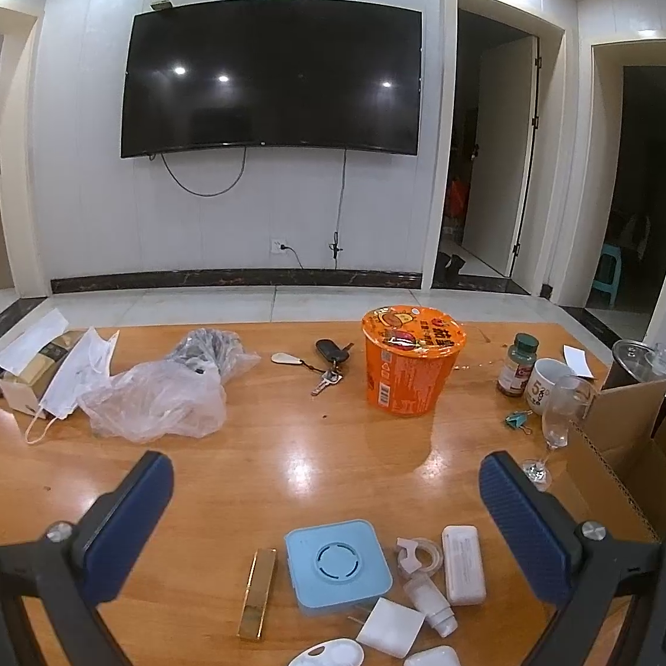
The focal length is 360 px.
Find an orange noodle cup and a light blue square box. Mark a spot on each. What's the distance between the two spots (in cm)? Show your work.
Orange noodle cup: at (412, 368), depth ≈ 42.3 cm
Light blue square box: at (338, 566), depth ≈ 26.1 cm
Gap in the image plane ≈ 18.1 cm
Depth gap = 42.3 − 26.1 = 16.2 cm
Straight-line distance = √(gap in the image plane² + depth gap²) = √(18.1² + 16.2²) = 24.3 cm
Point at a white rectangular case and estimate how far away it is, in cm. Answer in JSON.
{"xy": [462, 564], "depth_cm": 26.9}
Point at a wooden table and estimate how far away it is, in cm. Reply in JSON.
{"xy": [270, 457], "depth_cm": 40.0}
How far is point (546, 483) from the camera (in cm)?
36.2
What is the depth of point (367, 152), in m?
1.715
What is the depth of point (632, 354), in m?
0.367
